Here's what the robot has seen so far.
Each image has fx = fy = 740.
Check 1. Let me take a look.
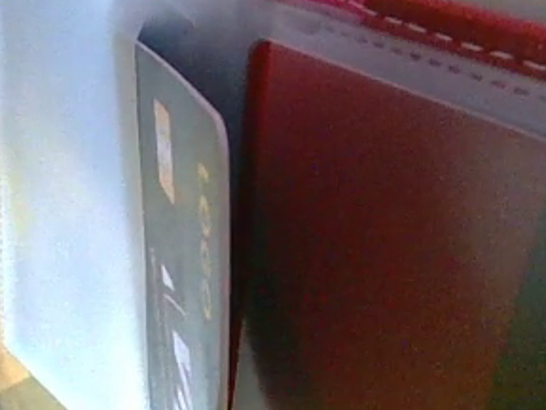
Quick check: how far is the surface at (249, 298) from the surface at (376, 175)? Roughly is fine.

around 3 cm

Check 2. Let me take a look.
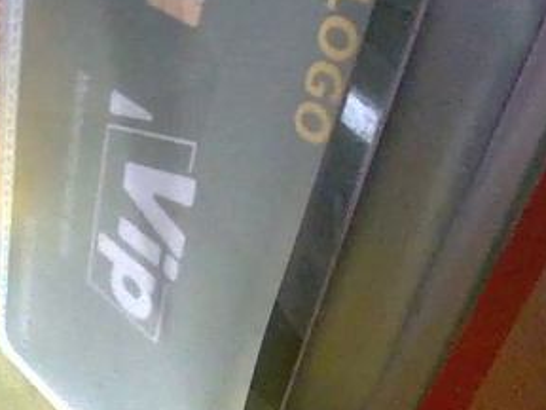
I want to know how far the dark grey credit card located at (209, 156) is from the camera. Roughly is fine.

around 8 cm

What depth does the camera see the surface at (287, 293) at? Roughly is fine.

around 8 cm

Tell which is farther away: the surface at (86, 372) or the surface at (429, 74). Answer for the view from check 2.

the surface at (86, 372)

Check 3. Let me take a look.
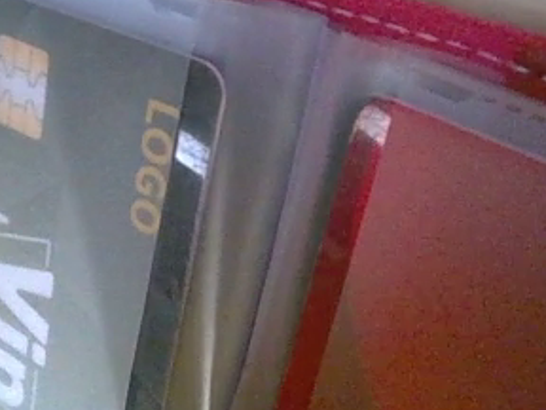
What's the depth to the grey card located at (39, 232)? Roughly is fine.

around 9 cm

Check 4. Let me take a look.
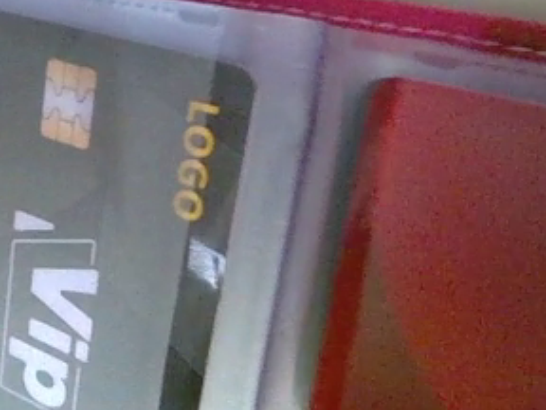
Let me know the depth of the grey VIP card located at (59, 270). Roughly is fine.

around 11 cm

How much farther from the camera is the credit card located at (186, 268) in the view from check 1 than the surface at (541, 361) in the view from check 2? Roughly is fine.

3 cm

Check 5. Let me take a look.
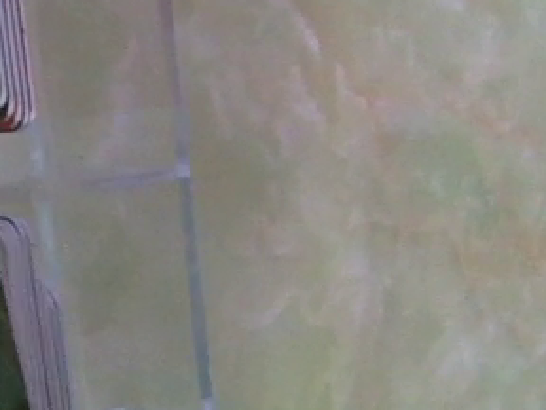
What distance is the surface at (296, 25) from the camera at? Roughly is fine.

around 25 cm

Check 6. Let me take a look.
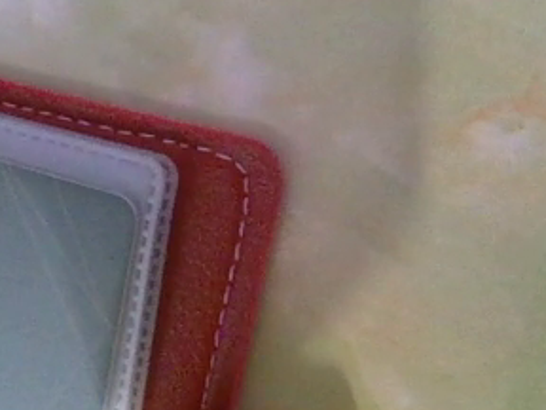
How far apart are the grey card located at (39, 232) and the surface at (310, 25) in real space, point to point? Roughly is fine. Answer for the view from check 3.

around 4 cm

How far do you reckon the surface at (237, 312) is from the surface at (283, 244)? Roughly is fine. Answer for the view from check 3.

around 1 cm

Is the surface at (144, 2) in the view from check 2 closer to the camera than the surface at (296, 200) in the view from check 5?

yep

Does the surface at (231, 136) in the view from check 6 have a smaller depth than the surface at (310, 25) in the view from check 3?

nope

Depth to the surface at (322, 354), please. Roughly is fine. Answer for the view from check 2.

around 9 cm

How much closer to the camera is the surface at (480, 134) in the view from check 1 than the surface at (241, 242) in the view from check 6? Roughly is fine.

2 cm

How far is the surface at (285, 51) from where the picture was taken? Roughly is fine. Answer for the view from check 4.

around 9 cm

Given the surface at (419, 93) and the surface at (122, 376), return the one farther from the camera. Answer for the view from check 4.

the surface at (122, 376)

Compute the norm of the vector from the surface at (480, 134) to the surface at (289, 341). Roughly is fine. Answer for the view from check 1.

around 4 cm

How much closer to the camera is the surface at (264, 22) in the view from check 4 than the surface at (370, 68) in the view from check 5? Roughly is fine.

19 cm

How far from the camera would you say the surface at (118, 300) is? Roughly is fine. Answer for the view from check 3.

around 9 cm

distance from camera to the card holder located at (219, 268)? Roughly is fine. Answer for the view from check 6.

around 9 cm

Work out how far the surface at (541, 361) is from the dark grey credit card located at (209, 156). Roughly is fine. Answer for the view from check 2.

around 4 cm

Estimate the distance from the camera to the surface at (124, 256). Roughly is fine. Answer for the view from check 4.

around 10 cm

